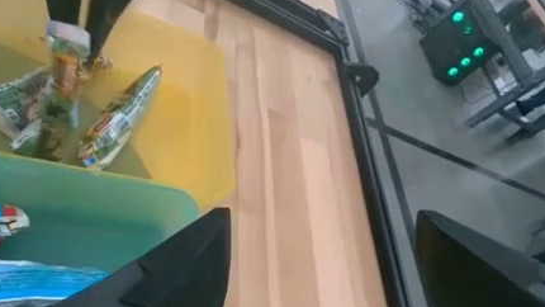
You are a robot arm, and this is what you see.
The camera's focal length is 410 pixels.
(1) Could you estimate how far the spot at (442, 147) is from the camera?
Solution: about 2.713 m
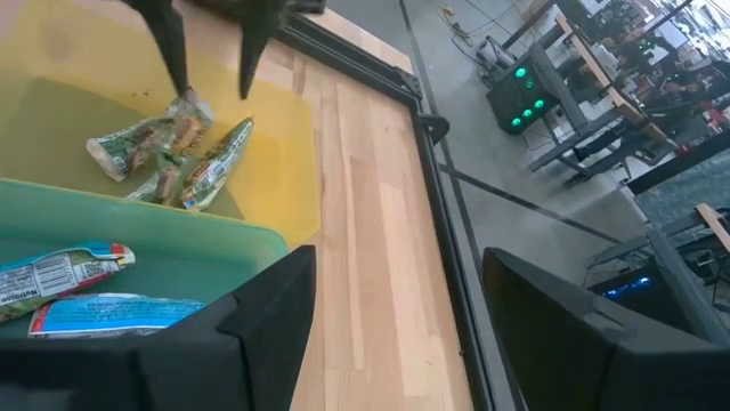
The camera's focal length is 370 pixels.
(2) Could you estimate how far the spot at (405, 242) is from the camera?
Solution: about 0.503 m
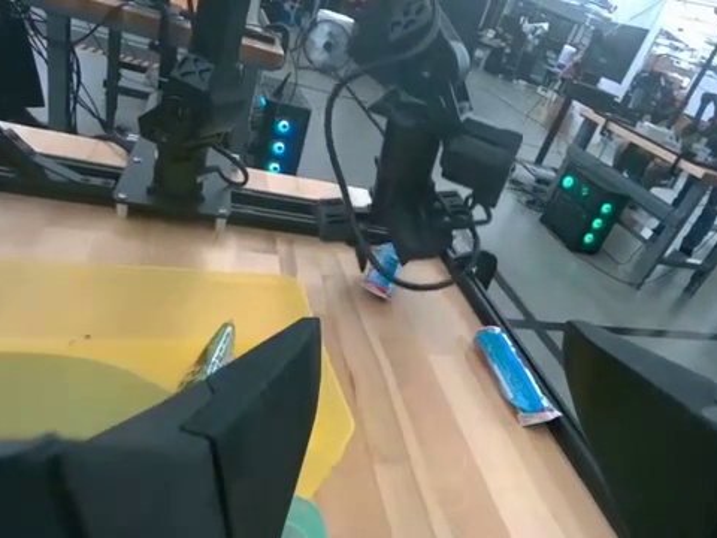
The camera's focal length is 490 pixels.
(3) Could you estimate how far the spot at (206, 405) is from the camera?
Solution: about 0.068 m
